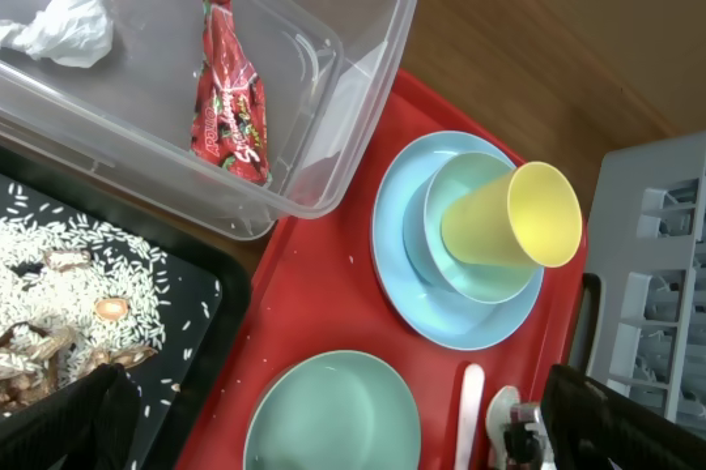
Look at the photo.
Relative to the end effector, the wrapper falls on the left.
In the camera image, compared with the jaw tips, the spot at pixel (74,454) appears lower.
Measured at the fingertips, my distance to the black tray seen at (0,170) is 25.4 centimeters.
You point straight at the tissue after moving 16.6 centimeters left and 7.2 centimeters up.
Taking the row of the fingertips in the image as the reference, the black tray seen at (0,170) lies above it.
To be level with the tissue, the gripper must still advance 19.4 centimeters.
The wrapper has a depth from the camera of 29.5 centimeters.
